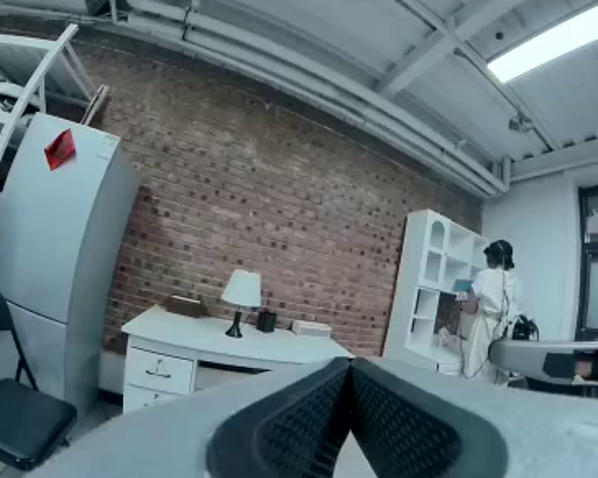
I want to know how far the point at (x=541, y=48) is from the point at (x=163, y=225). I need it in feet. Just the number.
Answer: 8.4
Find the distance between the point at (x=442, y=237) and the point at (x=362, y=342). I need it in feet. Just the number.
Answer: 3.8
Which is farther out, the point at (x=362, y=342) or the point at (x=541, y=48)?
Answer: point at (x=362, y=342)
Could you estimate how far the point at (x=163, y=225) is from the camera in feet? Just the number.
Answer: 5.2
Could you estimate how far the point at (x=260, y=125) is from the camera in feet? Just the number.
Answer: 6.0
